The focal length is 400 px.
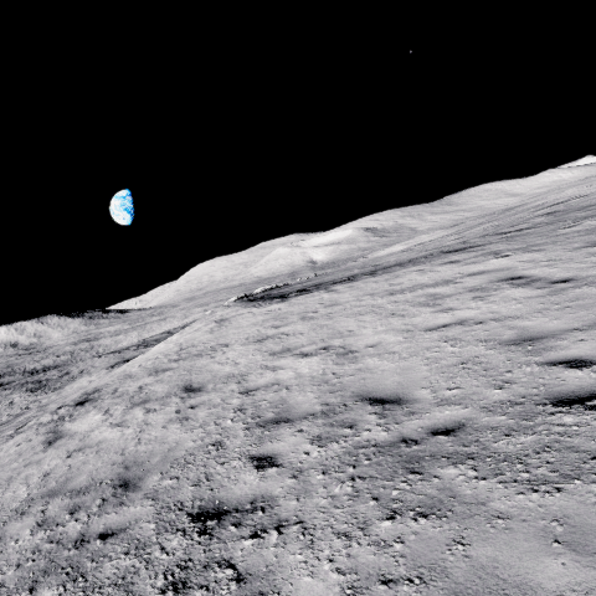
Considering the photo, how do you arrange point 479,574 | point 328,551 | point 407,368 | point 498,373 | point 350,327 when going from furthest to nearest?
point 350,327 > point 407,368 > point 498,373 > point 328,551 > point 479,574

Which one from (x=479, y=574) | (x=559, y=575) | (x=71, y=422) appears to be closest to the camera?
(x=559, y=575)

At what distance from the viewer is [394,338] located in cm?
868

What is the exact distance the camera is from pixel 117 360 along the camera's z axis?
5507 cm

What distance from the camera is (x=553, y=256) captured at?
1051 centimetres

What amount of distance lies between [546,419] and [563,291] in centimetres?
488

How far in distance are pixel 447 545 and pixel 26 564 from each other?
4.77 metres

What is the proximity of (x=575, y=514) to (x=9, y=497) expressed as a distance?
28.3ft

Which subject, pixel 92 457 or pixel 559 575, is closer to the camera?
pixel 559 575

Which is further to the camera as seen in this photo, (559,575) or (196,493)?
(196,493)

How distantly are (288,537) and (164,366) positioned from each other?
12105mm

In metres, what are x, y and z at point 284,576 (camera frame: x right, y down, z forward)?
(-0.11, 2.19, 3.16)

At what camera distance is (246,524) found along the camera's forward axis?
404 centimetres

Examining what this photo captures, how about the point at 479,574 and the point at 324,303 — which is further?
the point at 324,303

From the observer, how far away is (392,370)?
6.96 m

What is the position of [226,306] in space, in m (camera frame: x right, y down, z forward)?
(-4.30, 0.52, 23.50)

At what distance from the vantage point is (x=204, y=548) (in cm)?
387

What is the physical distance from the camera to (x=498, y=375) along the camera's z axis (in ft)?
18.2

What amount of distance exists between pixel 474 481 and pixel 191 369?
1018cm

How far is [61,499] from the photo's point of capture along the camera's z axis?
6.13m

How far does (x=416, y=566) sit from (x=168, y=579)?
2.24 m

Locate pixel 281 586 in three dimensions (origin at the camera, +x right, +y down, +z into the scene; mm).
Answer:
(-135, 2210, 3071)

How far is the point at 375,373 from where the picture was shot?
7119 millimetres
